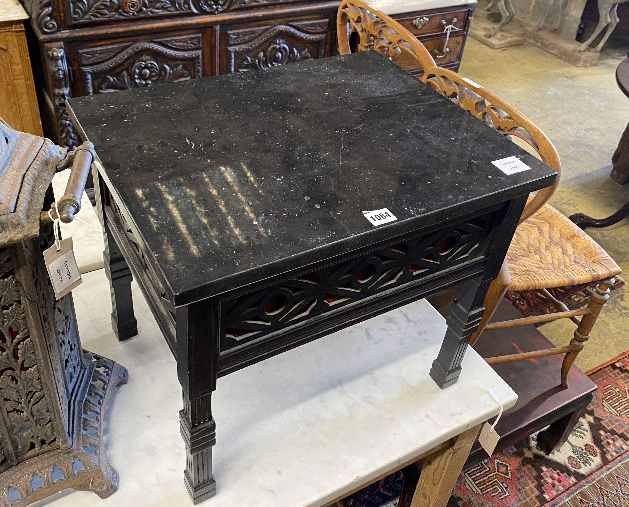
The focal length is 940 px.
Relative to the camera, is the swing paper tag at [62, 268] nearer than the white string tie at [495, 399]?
yes

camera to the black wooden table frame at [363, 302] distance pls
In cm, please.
116.1 cm

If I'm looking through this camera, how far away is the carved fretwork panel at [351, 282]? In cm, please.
112.8 cm

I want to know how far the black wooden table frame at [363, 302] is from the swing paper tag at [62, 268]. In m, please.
0.363 m

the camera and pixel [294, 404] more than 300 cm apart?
no

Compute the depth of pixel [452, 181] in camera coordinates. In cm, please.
112.3 cm

